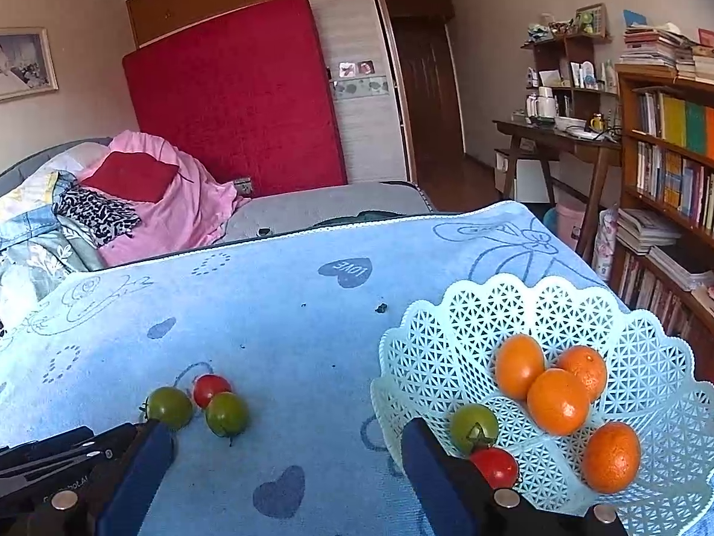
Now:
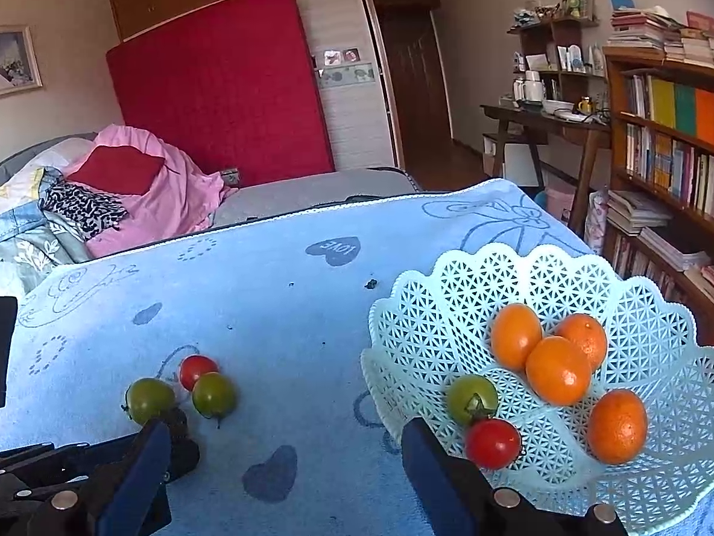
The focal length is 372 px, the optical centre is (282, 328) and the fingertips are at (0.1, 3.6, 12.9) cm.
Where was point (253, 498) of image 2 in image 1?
[262, 515]
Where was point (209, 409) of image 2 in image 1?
[221, 428]
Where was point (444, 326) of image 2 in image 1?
[451, 355]
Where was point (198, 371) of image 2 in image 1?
[212, 390]
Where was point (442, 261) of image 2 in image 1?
[452, 290]
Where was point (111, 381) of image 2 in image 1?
[126, 393]
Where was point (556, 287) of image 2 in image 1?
[561, 317]
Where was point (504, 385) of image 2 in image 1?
[505, 413]
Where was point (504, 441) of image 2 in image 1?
[502, 469]
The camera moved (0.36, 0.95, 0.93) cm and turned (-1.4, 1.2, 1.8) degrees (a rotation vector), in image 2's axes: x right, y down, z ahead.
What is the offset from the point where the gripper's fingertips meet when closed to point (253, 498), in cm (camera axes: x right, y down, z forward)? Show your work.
In image 1: (262, 515)
Lens distortion: too large to triangulate
Depth by eye ≈ 18.7 cm
Right of the camera ≈ -1.5 cm
Down from the camera ≈ 9.3 cm
Offset = (right, down, depth) − fingertips = (-1.5, 9.3, 18.7) − (0.1, 3.6, 12.9) = (-1.6, 5.7, 5.8) cm
Between the fingers? no
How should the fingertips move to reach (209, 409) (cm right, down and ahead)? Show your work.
In image 1: (221, 428)
Lens distortion: small
With the camera's turn undone = (221, 428) rotated by (1.4, -1.2, -1.8) degrees = (216, 421)
Shift in y = 421 − 409 = 12 px
Pixels from centre = 421 − 328 = 93 px
Depth = (focal length × move down − pixels from centre × move ahead) ÷ shift = (372 × 0.95 − 93 × 0.93) ÷ 12 = (353.4 − 86.49) ÷ 12 = 266.91 ÷ 12 = 22.2 cm
Right of the camera ≈ -4.5 cm
Down from the camera ≈ 5.0 cm
Offset = (right, down, depth) − fingertips = (-4.5, 5.0, 22.2) − (0.1, 3.6, 12.9) = (-4.6, 1.4, 9.3) cm
Between the fingers? no
